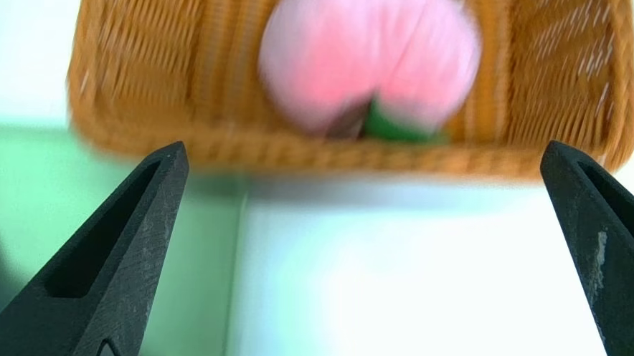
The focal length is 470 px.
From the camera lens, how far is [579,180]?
0.098 m

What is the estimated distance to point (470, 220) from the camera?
311mm

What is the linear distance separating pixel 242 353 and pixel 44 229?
0.158m

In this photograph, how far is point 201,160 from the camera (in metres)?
0.238

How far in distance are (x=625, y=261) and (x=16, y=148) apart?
1.194ft

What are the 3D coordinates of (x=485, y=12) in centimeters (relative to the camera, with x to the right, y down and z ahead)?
(12.3, -12.1, 33.7)

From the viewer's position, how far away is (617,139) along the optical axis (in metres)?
0.224

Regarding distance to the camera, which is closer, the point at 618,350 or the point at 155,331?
the point at 618,350

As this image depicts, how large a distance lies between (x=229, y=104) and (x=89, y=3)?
10.6 centimetres

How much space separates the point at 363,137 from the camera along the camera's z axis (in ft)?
0.802

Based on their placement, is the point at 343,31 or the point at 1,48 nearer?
the point at 343,31

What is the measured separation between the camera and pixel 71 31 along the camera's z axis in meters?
0.347

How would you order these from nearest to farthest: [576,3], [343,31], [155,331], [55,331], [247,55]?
[55,331] → [343,31] → [576,3] → [155,331] → [247,55]

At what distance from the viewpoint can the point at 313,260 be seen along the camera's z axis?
0.309 meters

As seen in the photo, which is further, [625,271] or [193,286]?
[193,286]

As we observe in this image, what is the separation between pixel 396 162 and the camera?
23.1 centimetres

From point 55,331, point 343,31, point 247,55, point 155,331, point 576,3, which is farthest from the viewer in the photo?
point 247,55

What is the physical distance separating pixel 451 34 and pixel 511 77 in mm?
110

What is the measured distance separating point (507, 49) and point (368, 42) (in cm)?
15.0

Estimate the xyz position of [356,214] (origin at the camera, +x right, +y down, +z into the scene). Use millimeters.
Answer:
(26, 25, 314)

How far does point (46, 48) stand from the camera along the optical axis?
345mm

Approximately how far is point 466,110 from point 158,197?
268mm

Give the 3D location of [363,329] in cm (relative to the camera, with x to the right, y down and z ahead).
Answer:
(3.0, 9.7, 29.9)
